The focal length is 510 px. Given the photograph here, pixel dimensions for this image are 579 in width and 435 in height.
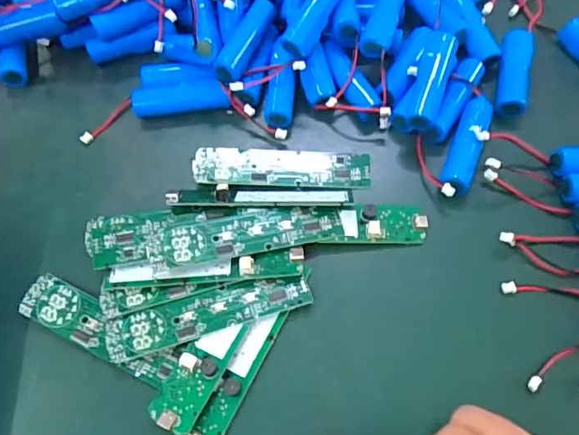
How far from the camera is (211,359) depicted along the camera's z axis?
0.28m

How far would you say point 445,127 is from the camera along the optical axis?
336 millimetres

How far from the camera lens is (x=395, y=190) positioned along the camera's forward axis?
1.091 feet

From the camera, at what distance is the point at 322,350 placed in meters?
0.29

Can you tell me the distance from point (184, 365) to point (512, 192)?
0.736 feet

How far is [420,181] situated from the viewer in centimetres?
33.7

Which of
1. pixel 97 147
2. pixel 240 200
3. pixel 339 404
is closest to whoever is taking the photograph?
pixel 339 404

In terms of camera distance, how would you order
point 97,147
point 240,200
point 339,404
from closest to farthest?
point 339,404 < point 240,200 < point 97,147

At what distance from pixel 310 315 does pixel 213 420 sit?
0.251ft

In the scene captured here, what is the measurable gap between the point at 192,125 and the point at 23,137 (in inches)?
4.64

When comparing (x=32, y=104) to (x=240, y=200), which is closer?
(x=240, y=200)

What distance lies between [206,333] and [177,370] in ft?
0.08

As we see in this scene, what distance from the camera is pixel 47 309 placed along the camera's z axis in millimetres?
297

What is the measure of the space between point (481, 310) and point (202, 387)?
16.2 centimetres

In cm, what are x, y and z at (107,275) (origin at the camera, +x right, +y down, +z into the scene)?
(-10.7, 3.4, 30.2)

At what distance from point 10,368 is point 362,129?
0.27 metres

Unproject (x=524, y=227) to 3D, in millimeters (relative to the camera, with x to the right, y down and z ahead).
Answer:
(146, 6, 318)

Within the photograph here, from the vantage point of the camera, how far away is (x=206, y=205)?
1.056 ft

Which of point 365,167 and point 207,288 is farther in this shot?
point 365,167

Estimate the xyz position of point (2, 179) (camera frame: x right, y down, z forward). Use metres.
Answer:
(-0.193, -0.026, 0.348)

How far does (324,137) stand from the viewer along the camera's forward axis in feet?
1.18

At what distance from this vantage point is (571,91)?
1.233ft
